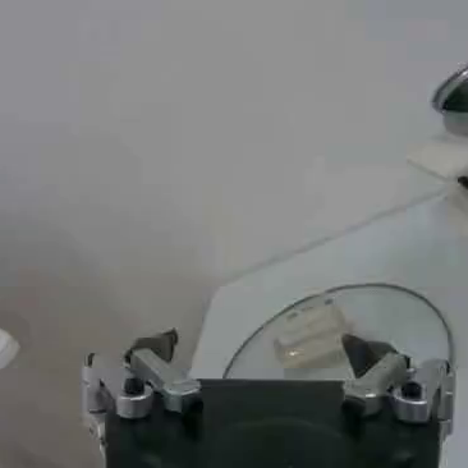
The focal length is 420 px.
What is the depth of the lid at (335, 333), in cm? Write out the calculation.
Actual size ≈ 27.6 cm
Edge pixels: (235, 353), (440, 313)
Size in pixels = √((440 − 235)² + (353 − 313)²) = 209 px
Distance = focal length × actual size / size in pixels = 420 × 27.6 / 209 = 55.5 cm
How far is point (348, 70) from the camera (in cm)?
64.2
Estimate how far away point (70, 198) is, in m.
0.796
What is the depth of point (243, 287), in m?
0.779
